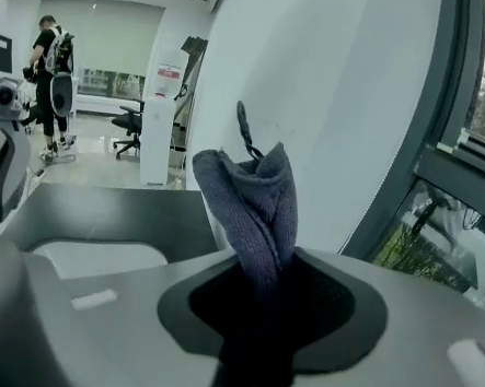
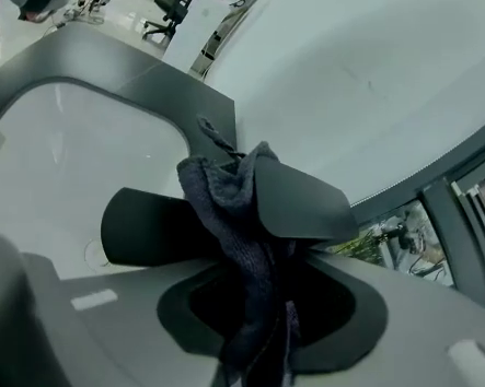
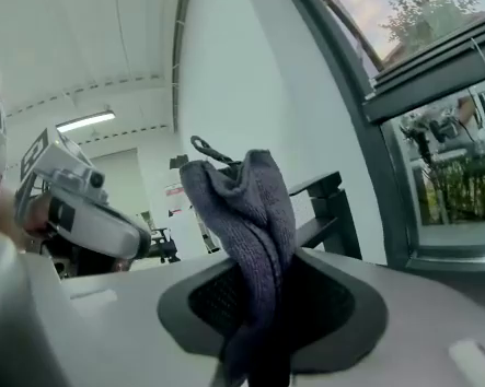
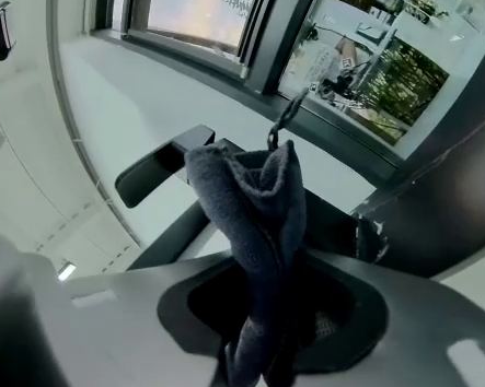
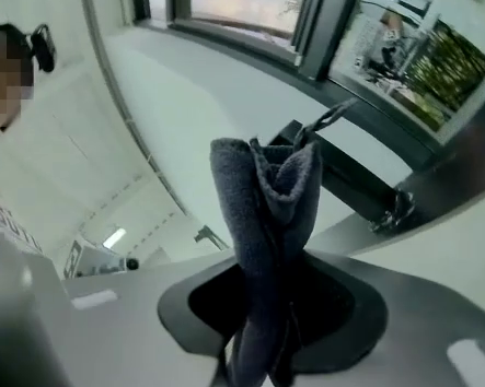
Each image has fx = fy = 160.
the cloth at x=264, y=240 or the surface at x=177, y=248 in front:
the cloth at x=264, y=240
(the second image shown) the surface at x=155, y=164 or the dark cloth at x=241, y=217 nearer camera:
the dark cloth at x=241, y=217
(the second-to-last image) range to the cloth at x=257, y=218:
91 mm
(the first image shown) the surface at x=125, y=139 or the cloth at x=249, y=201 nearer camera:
the cloth at x=249, y=201
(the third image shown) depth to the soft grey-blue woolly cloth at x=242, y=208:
89 mm
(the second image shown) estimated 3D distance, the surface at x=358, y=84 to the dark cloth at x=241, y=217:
259 mm
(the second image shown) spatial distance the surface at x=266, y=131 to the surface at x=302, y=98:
106 mm
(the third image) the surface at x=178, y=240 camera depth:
1634 mm
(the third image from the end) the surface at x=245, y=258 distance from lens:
89 mm
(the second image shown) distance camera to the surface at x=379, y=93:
147 mm
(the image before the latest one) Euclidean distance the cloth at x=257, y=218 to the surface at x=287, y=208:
19 mm
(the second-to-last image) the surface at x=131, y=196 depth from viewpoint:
122 mm
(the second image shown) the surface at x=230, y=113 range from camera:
402 mm
